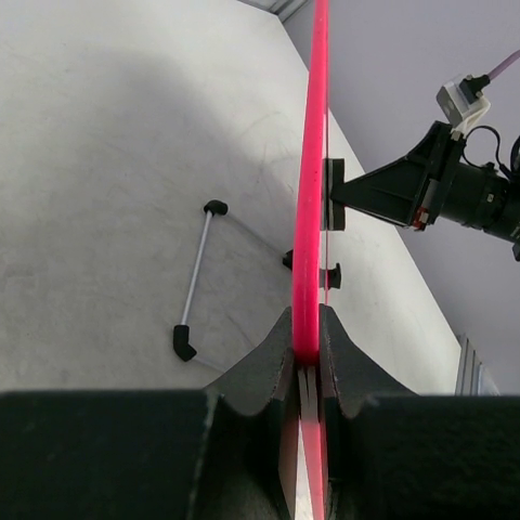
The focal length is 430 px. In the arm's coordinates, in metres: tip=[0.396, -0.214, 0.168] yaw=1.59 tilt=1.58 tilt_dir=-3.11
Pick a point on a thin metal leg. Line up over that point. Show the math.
Thin metal leg: at (195, 276)
Where the gripper would land: (84, 423)
Offset right in the image ≈ 0.044 m
Offset up in the image ≈ 0.129 m
Image right, in the arm's axes = (cos(yaw), sin(yaw)) = (cos(1.59), sin(1.59)) = (-0.019, 1.000)
Image up, in the arm's axes = (-sin(yaw), cos(yaw)) = (-1.000, -0.019)
Move = offset right * image right + offset up * image up = 0.044 * (-0.019, 1.000) + 0.129 * (-1.000, -0.019) = (-0.130, 0.042) m
Target = tip + move = (0.396, -0.214) + (-0.130, 0.042) = (0.266, -0.172) m
Length of the move = sqrt((-0.130)^2 + 0.042^2) = 0.137 m
Lined up before the move (within 0.02 m)? 0.137 >= 0.02, so no
